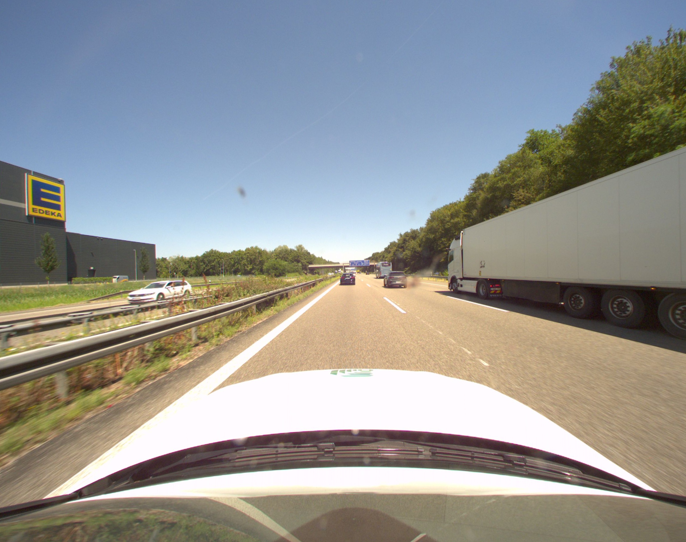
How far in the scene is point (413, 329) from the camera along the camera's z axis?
683 centimetres

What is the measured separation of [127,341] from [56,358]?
844 millimetres

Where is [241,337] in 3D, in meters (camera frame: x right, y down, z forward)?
(-2.43, 1.58, 6.40)

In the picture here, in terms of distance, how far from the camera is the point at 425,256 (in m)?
65.8

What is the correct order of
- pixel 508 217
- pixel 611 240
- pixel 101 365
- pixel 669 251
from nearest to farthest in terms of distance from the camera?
pixel 101 365 < pixel 669 251 < pixel 611 240 < pixel 508 217

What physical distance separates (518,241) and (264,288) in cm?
1061

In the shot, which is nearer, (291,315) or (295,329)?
(295,329)

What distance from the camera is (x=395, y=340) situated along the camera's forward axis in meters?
5.79

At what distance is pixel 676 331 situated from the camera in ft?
18.1

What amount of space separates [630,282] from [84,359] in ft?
34.9

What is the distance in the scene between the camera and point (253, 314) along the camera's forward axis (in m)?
9.37

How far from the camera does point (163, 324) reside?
4.43 meters

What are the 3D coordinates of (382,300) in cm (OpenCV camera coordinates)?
(213, 154, 1415)

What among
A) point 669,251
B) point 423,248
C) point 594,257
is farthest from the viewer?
point 423,248

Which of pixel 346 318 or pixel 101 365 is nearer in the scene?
pixel 101 365

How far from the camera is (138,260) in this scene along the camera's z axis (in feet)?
252

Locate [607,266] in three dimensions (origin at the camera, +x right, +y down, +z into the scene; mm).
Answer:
(7073, -106, 6901)

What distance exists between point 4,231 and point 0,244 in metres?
3.14

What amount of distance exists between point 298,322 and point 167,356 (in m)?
4.07

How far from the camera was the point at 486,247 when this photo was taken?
13173mm

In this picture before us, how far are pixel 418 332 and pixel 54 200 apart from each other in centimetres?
10227

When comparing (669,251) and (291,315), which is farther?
(291,315)

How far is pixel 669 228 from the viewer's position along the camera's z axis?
5.54m
